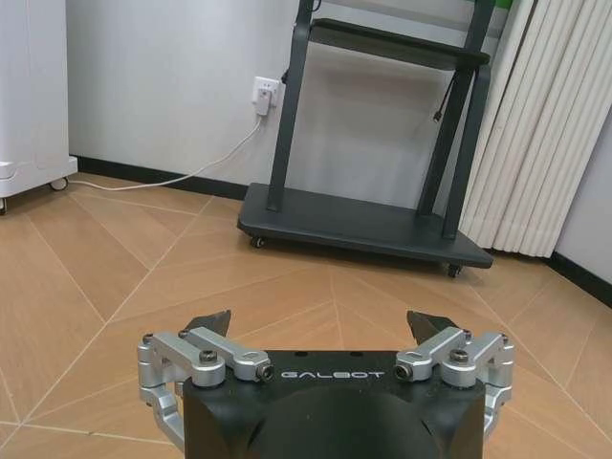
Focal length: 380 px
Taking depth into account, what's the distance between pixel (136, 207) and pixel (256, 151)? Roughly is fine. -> ~45 centimeters
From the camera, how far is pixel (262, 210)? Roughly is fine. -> I'd say 105 centimeters.
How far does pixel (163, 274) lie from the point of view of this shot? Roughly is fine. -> It's roughly 79 centimeters from the lens.
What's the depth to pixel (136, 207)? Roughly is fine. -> The depth is 113 centimeters.
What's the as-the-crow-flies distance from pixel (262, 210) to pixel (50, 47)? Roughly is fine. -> It's about 67 centimeters.
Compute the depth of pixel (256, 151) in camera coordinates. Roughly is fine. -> About 134 centimeters from the camera.
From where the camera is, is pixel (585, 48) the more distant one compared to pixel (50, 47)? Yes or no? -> yes
